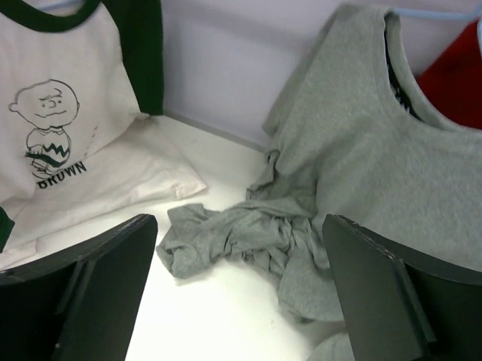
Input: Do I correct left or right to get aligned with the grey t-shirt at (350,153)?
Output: Right
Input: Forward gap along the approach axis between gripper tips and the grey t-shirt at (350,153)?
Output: 21.5 centimeters
